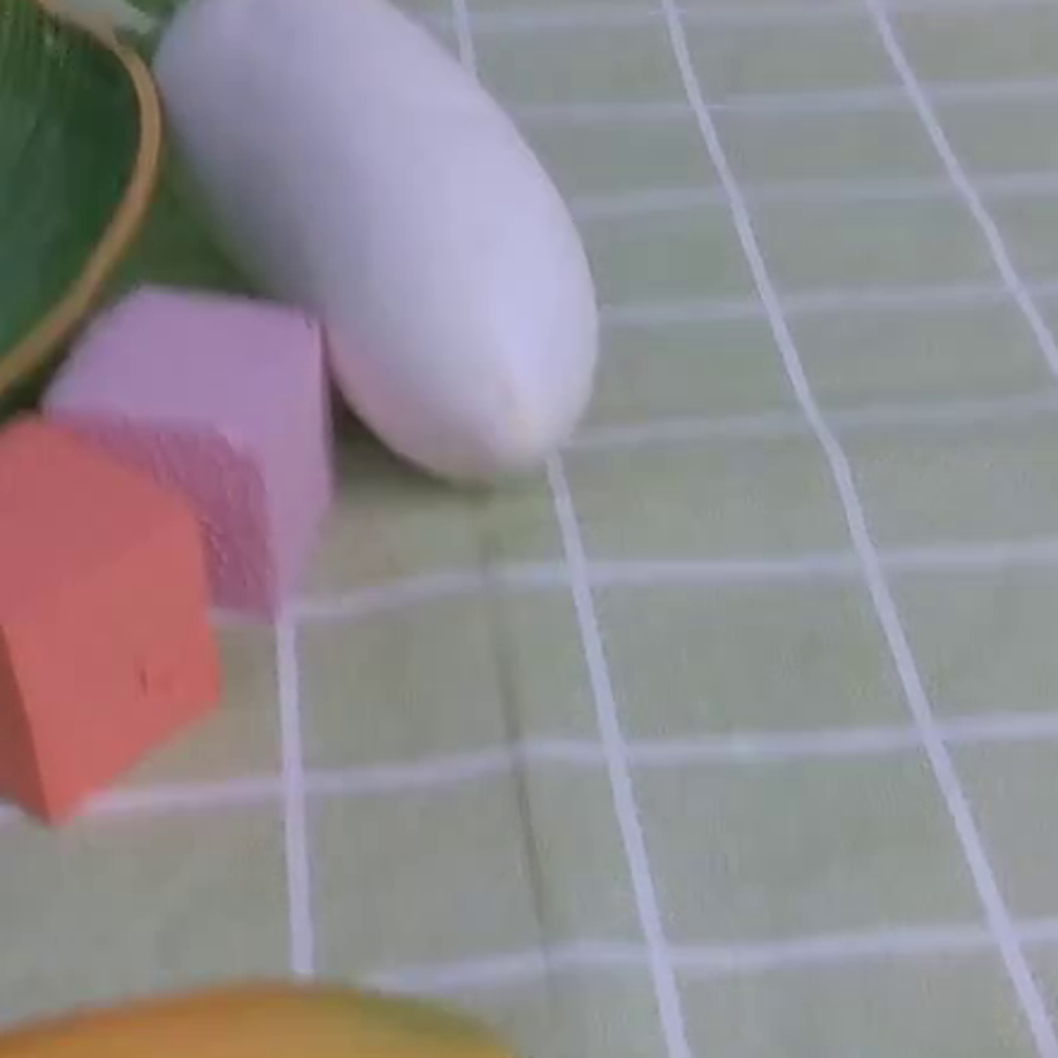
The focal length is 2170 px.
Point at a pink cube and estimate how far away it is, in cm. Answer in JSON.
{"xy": [192, 377], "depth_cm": 35.2}
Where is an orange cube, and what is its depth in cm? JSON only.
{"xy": [32, 551], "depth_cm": 32.0}
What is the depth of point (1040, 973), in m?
0.31
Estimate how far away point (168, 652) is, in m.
0.34
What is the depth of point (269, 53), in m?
0.40
